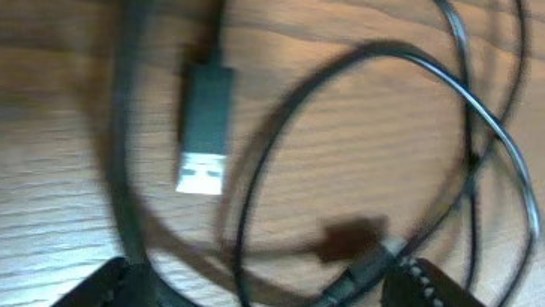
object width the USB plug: 0.6 inches
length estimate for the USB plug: 1.6 inches
